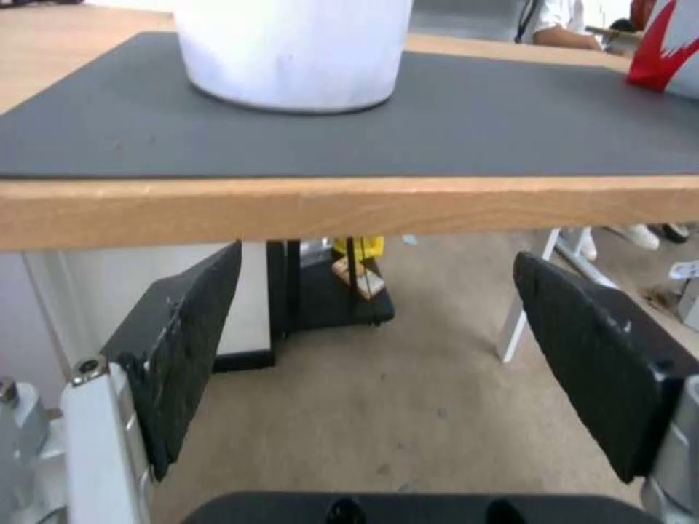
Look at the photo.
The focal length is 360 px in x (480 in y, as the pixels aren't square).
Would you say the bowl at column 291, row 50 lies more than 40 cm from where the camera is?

nope

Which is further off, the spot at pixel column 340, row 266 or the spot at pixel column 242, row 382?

the spot at pixel column 340, row 266

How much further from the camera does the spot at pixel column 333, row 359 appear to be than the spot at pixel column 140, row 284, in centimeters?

24.8 cm

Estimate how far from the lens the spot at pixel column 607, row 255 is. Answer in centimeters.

182.2 cm

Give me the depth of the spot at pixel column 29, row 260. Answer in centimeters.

76.3 cm

